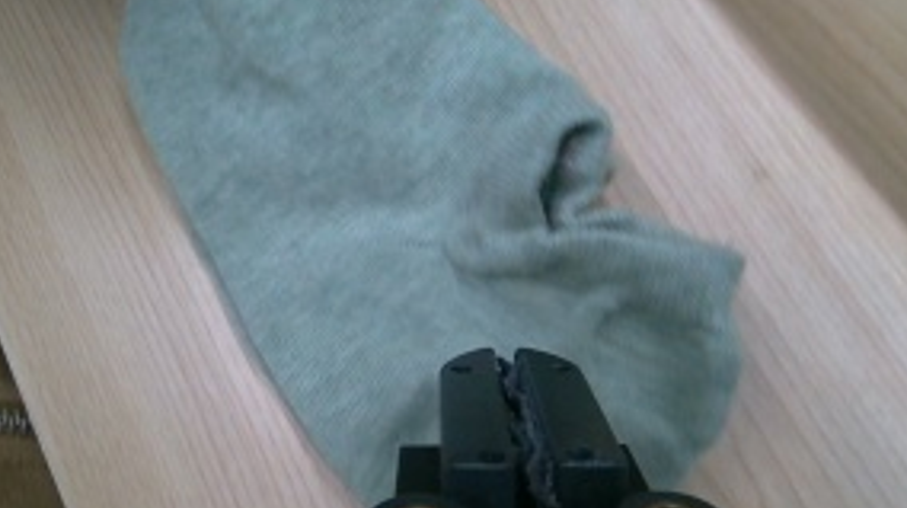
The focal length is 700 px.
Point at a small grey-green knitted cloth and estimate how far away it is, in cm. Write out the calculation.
Pixel: (378, 145)
Edges: (266, 362), (568, 82)
Size in the image = sqrt((568 - 266)**2 + (362 - 82)**2) = 412 px
True size ~ 8.4 cm
Depth = focal length * true size / size in the image = 700 * 8.4 / 412 = 14.3 cm
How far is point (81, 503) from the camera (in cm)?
14.6
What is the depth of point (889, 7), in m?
0.142
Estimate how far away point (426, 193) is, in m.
0.140
